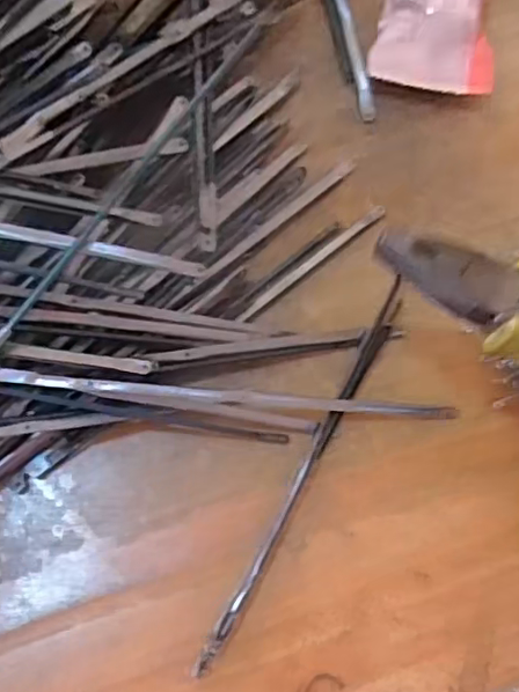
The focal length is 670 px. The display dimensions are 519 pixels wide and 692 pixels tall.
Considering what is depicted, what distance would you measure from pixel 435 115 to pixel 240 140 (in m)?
0.088

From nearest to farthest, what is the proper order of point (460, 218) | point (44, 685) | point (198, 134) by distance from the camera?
point (44, 685), point (198, 134), point (460, 218)

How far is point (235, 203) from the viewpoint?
29.6cm

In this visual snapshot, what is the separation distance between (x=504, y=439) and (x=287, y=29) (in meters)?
0.202

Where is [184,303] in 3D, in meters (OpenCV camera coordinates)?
(-0.029, -0.015, 0.275)

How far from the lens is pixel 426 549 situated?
259 millimetres

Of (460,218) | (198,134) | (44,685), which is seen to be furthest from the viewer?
(460,218)

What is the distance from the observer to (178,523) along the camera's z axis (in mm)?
261

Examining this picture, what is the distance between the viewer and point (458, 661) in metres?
0.243

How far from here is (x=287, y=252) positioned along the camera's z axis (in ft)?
0.961

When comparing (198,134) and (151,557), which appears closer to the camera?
(151,557)

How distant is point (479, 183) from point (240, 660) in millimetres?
230

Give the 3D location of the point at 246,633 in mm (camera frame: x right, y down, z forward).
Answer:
(-5, 111, 243)

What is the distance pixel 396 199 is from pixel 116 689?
23.4 centimetres

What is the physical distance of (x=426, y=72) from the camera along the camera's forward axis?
313mm

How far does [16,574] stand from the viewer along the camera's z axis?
9.56 inches

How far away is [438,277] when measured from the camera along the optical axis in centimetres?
21.4

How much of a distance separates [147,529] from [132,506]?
0.011 metres

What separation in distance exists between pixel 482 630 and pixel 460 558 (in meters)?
0.030

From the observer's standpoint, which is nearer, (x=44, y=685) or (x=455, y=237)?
(x=44, y=685)

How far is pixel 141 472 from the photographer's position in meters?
0.263

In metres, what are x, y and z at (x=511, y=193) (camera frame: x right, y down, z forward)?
(0.113, -0.065, 0.315)

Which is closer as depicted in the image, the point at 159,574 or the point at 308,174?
the point at 159,574
